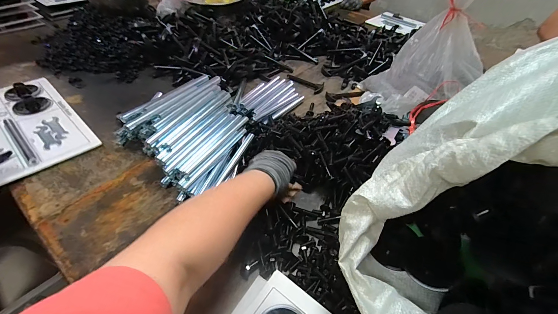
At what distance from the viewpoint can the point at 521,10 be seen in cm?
189.9

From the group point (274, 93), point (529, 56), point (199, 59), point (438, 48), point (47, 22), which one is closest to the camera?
point (529, 56)

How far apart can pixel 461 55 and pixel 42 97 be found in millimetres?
1027

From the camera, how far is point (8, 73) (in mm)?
770

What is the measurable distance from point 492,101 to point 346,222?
0.723 ft

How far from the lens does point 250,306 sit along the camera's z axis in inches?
13.64

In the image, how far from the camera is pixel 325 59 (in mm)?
926

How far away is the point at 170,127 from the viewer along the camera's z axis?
494mm

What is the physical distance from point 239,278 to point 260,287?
0.041 m

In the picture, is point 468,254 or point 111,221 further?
point 111,221

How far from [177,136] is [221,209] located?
0.259 m

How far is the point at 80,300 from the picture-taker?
0.587 feet

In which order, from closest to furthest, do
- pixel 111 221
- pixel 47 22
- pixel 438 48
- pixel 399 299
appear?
pixel 399 299 → pixel 111 221 → pixel 438 48 → pixel 47 22

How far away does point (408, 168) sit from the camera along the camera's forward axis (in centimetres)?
30.3

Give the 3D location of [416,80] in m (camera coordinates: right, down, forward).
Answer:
(0.318, -0.177, 0.611)

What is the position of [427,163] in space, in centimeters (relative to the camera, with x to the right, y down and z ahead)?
(15.6, 0.7, 27.8)

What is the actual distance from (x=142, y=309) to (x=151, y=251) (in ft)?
0.176

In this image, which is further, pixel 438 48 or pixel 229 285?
pixel 438 48

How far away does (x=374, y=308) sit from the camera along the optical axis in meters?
0.302

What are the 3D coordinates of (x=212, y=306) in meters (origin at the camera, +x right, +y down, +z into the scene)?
(-0.093, 0.207, 0.370)

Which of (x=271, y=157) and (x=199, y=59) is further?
(x=199, y=59)

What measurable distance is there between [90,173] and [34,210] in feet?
0.332

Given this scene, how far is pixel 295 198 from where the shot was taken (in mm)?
512
